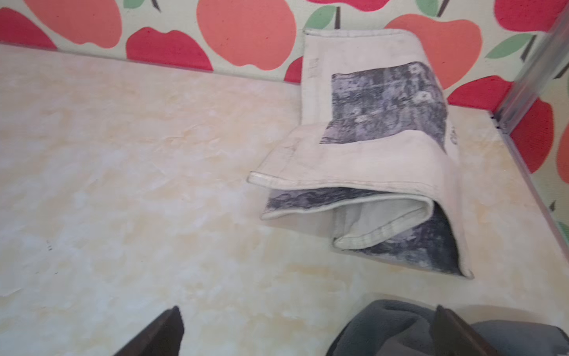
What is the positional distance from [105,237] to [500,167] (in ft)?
1.816

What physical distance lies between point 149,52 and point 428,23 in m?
0.558

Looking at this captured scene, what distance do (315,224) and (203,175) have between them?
167mm

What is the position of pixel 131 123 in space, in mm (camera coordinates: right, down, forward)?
(-243, -82, 441)

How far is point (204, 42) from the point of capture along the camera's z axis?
1.824ft

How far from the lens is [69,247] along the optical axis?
0.304m

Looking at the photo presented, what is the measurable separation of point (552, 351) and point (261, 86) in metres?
0.518

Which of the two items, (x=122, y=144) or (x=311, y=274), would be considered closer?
(x=311, y=274)

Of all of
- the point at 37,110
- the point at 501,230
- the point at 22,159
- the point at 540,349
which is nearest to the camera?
the point at 540,349

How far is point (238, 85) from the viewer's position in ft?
1.727

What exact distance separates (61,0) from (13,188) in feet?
1.311

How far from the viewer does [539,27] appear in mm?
395

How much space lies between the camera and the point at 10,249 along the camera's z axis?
0.301 metres

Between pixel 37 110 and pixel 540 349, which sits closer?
pixel 540 349

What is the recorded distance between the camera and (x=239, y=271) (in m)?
0.287

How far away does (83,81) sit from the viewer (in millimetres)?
514

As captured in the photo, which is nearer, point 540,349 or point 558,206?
point 540,349

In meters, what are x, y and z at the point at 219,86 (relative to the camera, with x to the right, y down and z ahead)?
(-0.124, -0.165, 0.521)

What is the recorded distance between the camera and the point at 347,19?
46.3cm

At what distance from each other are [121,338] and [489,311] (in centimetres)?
35.8

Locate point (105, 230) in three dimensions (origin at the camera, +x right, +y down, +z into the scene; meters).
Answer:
(-0.203, 0.055, 0.317)

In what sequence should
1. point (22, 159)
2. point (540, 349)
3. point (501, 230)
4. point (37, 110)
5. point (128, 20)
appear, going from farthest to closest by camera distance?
1. point (128, 20)
2. point (37, 110)
3. point (22, 159)
4. point (501, 230)
5. point (540, 349)

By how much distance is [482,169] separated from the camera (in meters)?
0.389
